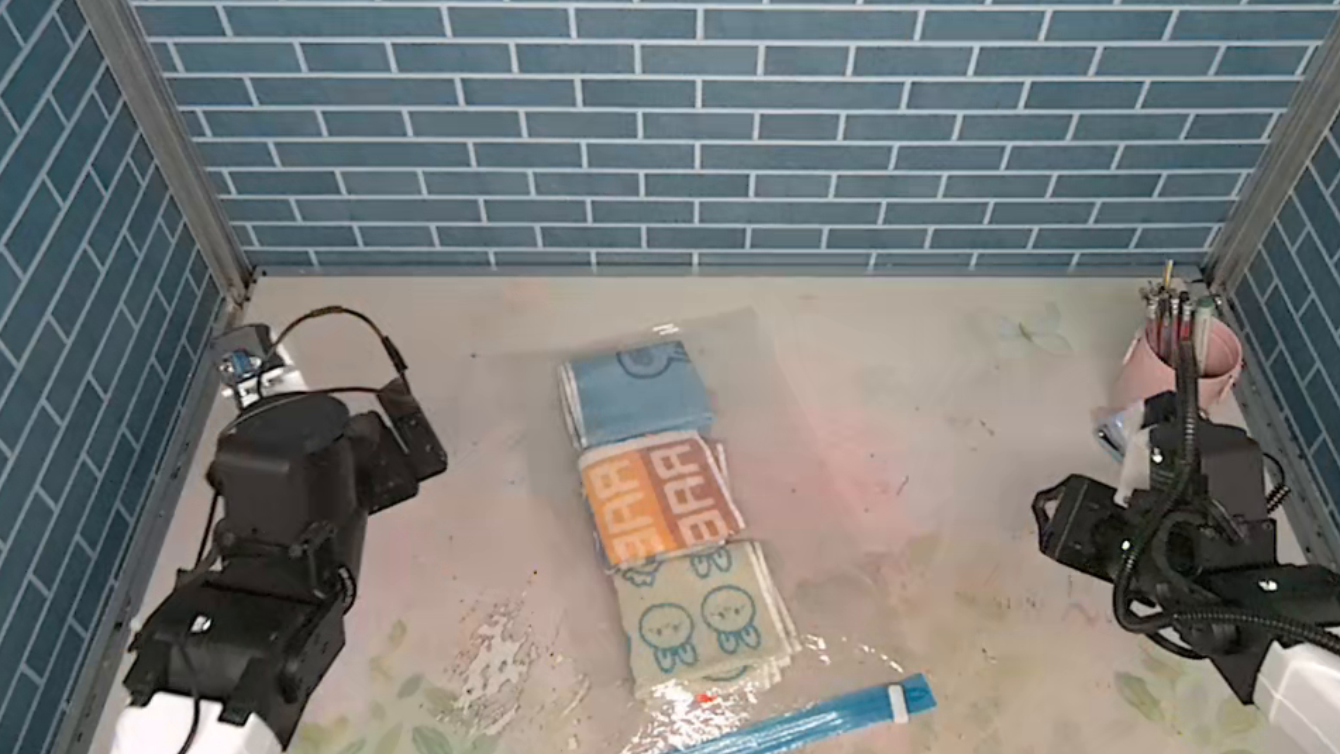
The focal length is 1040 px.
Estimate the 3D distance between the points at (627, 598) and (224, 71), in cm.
67.5
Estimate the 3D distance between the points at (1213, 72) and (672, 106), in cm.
55.9
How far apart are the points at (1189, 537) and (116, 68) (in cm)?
103.8
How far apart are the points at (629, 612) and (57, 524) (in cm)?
51.6
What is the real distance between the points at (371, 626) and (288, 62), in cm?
56.5
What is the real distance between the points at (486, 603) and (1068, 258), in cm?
80.5
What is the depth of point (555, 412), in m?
1.095
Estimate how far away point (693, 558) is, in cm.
96.0
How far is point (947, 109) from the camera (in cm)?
109.4
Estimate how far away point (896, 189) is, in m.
1.190
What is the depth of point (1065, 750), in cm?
88.1
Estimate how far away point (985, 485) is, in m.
1.069
